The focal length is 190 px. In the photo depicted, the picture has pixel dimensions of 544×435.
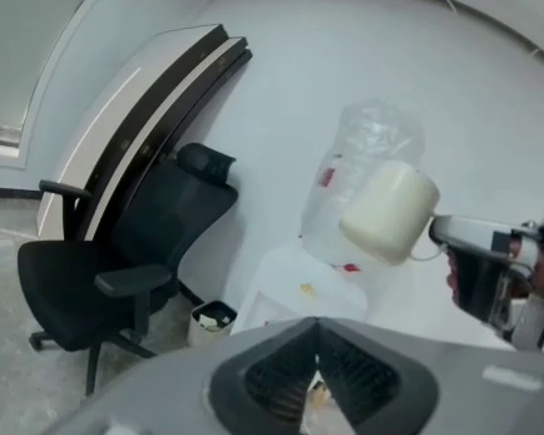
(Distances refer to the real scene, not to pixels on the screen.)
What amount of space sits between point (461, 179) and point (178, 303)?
1.777 meters

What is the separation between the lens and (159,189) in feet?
3.018

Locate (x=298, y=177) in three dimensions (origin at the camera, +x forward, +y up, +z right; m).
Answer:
(0.916, 0.199, 0.130)

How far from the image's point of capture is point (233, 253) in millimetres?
1064

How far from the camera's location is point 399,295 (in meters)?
0.688

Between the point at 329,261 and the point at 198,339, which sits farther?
the point at 198,339

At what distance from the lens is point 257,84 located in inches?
41.07

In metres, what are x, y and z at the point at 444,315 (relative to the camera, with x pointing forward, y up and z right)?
(0.586, -0.459, 0.781)

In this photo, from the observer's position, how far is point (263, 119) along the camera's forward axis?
1011 mm

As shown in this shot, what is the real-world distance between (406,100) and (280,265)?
97.3cm

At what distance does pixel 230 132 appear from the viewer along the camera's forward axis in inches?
43.24

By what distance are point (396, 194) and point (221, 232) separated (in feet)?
3.419

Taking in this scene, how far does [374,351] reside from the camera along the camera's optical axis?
0.058 m

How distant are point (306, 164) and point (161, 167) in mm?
782

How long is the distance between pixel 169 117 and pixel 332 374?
117.9 cm

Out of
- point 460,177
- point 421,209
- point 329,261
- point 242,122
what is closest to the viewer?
point 421,209

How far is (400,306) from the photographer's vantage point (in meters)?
0.682

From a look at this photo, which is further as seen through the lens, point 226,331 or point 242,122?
point 242,122

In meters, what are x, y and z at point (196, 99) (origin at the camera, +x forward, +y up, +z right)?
(0.978, 0.663, -0.447)

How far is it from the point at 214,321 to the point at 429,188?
1114 millimetres

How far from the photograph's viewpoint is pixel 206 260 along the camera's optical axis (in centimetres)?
115.5

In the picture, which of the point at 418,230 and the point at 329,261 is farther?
the point at 329,261

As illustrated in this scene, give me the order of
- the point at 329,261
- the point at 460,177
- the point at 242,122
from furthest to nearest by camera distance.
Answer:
the point at 242,122 → the point at 460,177 → the point at 329,261
